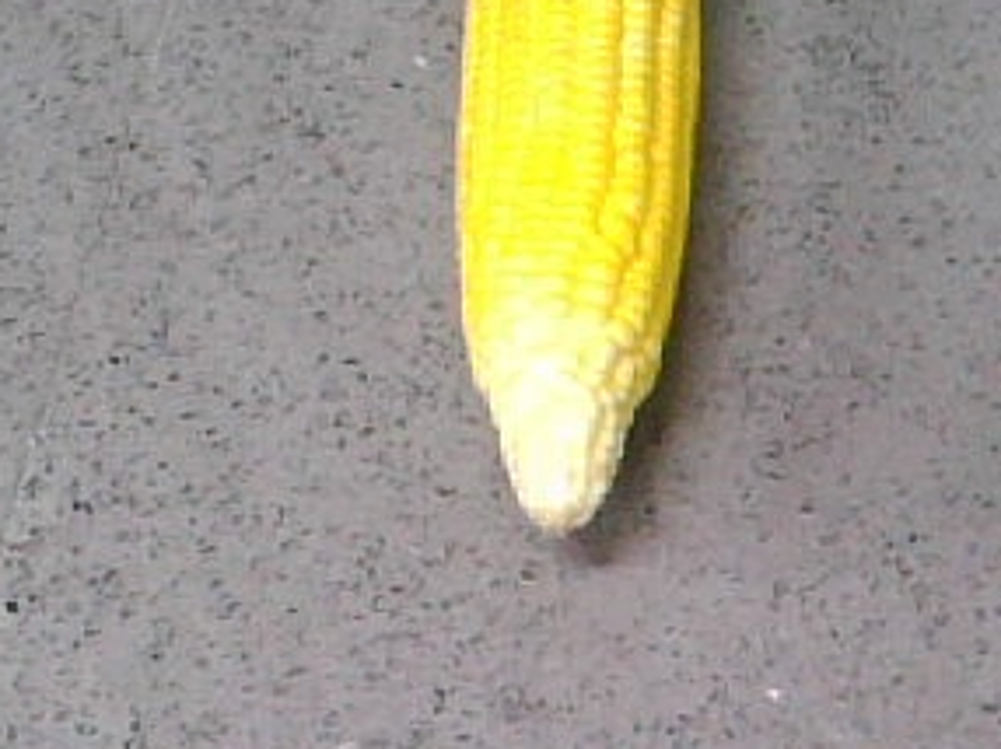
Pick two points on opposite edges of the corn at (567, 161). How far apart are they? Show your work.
Physical size ≈ 4.6 cm
Edge pixels: (458, 155), (692, 168)
Apparent size = √((692 - 458)² + (168 - 155)²) = 234 px
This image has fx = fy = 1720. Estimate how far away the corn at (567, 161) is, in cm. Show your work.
Distance = focal length × physical size / apparent size = 1720 × 4.6 / 234 = 33.8 cm
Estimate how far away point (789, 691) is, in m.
0.309
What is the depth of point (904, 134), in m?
0.388
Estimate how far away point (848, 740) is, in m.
0.304
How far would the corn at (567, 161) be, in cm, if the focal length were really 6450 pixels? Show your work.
Distance = focal length × physical size / apparent size = 6450 × 4.6 / 234 = 126.8 cm
